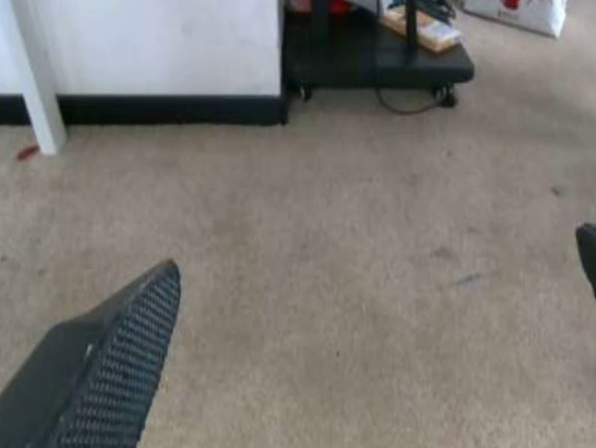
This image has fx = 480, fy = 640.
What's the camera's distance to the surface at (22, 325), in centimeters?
approx. 64.7 centimeters

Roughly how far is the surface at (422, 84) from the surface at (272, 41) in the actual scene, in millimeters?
approx. 331 millimeters

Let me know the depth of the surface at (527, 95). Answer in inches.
approx. 42.5 inches

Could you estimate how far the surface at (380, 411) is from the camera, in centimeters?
approx. 55.2 centimeters

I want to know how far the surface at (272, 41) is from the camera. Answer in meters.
approx. 0.905 meters

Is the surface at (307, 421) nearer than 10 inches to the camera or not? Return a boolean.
false

